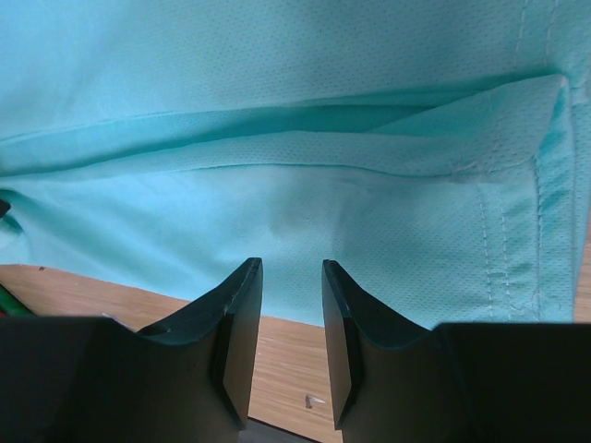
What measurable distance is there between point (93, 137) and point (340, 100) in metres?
0.143

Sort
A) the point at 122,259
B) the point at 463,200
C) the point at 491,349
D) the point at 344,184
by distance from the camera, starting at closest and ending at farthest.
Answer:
1. the point at 491,349
2. the point at 463,200
3. the point at 344,184
4. the point at 122,259

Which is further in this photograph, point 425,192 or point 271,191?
point 271,191

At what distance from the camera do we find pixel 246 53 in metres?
0.121

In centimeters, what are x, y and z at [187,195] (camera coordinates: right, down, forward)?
(-5.4, -1.3, 17.8)

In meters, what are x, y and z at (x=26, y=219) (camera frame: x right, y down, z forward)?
(-0.210, -0.002, 0.278)

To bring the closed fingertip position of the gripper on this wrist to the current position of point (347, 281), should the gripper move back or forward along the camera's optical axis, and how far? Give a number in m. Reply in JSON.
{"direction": "back", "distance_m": 0.034}

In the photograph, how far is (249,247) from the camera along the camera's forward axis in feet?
0.582

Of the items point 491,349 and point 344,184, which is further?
point 344,184

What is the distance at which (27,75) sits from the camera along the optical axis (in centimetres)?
17.9

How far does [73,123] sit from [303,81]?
0.450ft

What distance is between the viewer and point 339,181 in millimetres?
135

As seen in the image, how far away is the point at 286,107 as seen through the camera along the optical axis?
13.0 centimetres

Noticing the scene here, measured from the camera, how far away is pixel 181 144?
0.166 metres

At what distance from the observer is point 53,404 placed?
0.030 m

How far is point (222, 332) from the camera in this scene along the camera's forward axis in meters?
0.074

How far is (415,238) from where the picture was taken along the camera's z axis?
129mm

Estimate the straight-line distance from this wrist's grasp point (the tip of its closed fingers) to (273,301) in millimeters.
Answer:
47

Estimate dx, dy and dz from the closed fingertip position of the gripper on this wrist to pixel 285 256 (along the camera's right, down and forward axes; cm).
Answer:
(-0.2, -0.2, 1.9)

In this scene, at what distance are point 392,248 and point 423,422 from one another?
98mm

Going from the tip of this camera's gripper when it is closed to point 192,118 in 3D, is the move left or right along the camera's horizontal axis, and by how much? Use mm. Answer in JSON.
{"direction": "left", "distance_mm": 41}

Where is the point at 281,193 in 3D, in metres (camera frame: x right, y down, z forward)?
(-0.007, -0.012, 0.151)

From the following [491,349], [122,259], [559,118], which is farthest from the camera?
[122,259]

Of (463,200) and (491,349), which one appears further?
(463,200)

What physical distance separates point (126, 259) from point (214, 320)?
0.192 metres

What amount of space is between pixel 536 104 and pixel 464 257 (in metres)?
0.053

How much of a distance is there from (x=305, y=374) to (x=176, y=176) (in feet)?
0.584
